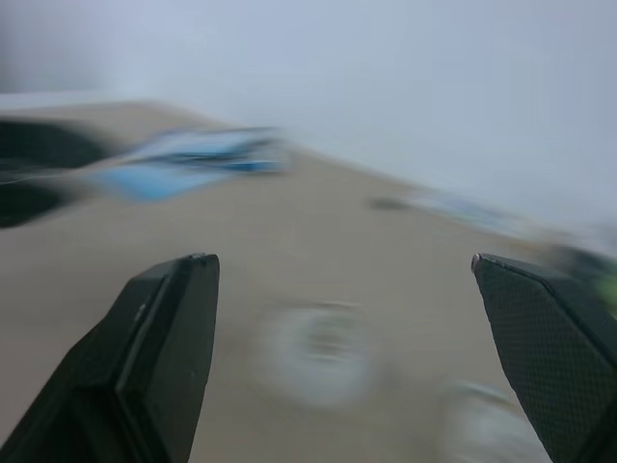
**Between pixel (562, 358) and pixel (165, 103), what's closest to the camera?**
Pixel (562, 358).

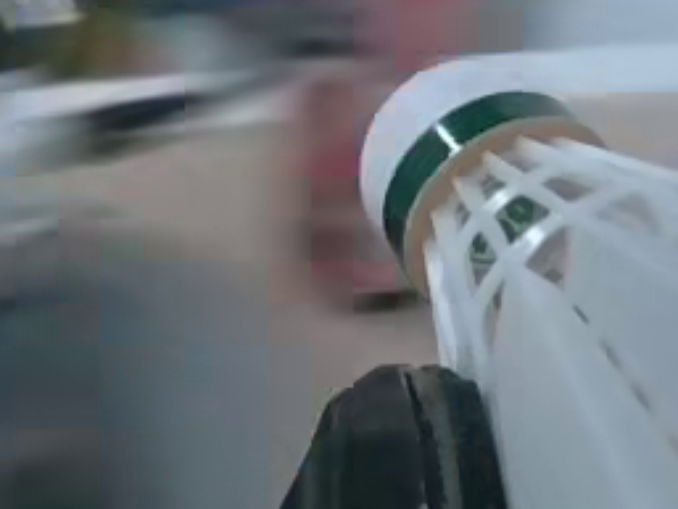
**Between pixel (455, 468) and pixel (407, 230), what's closest to the camera?**
Pixel (455, 468).

